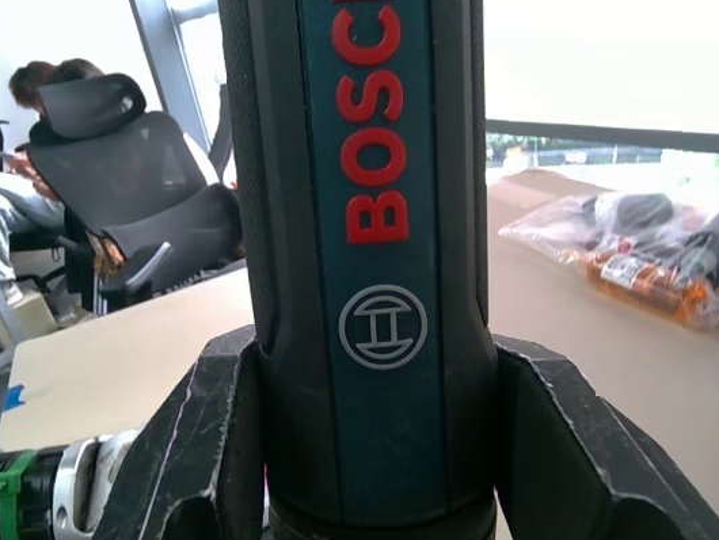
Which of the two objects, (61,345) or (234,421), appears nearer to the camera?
(234,421)

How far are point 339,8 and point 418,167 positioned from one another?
0.021m

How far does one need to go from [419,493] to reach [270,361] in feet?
0.094

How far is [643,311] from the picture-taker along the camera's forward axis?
0.475 m

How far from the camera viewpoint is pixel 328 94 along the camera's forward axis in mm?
64

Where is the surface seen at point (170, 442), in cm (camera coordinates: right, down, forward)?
(-2.2, 2.0, 6.1)

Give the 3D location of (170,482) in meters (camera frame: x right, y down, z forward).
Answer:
(-0.021, 0.023, 0.056)

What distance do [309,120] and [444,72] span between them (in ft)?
0.056

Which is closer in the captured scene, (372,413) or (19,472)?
(372,413)

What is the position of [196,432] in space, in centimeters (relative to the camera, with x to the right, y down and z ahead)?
(-2.0, 1.9, 6.2)

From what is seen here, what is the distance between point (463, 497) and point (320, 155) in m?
0.053

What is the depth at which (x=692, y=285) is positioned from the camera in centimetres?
44.4

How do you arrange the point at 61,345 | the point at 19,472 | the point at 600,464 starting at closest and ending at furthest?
the point at 600,464, the point at 19,472, the point at 61,345

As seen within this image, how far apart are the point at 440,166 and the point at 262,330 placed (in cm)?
3.3

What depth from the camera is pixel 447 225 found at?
0.068 metres

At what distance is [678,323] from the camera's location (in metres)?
0.452

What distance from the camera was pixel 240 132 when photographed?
0.069 meters

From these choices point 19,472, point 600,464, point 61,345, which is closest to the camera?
point 600,464

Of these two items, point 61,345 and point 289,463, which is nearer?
point 289,463

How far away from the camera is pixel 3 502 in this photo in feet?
0.765

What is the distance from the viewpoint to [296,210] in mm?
67

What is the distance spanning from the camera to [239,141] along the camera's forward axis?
0.069m
